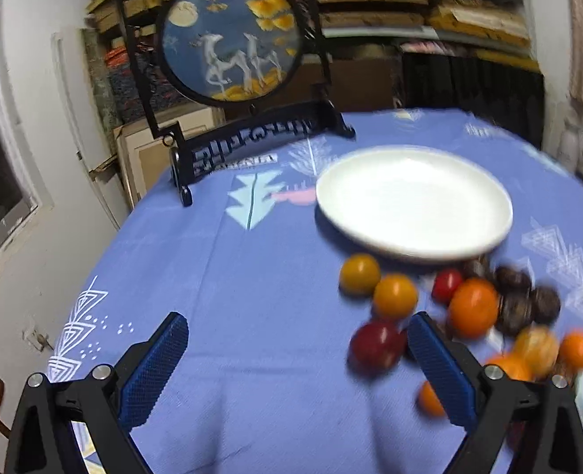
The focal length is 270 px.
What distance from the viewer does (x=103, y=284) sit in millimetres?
300

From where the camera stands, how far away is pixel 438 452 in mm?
117

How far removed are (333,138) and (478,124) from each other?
0.41m

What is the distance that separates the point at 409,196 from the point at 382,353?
0.801 ft

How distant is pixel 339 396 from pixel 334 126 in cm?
56.1

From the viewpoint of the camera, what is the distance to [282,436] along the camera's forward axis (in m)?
0.15

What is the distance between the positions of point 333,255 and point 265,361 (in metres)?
0.14

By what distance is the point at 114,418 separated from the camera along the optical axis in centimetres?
4.6

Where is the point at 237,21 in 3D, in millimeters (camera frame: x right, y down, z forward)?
(-105, -410, 389)

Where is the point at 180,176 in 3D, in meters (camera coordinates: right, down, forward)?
(-0.197, -0.108, 0.447)

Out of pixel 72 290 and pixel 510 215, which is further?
pixel 72 290

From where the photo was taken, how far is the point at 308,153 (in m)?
0.53

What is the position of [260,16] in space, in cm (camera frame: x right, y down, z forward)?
(-6.3, -43.2, 40.2)

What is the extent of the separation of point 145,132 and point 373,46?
49.01 inches

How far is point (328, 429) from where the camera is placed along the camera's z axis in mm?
151

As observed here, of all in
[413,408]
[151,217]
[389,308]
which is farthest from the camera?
[151,217]

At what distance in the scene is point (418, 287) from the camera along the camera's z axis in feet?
0.77

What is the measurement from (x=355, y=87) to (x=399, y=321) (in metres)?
1.22

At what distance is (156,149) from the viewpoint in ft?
4.10

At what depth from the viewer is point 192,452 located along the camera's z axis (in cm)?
14.3

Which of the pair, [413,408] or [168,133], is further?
[168,133]

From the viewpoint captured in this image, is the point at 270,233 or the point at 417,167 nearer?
the point at 270,233

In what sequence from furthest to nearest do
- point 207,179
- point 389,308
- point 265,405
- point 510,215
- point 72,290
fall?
point 72,290
point 207,179
point 510,215
point 389,308
point 265,405
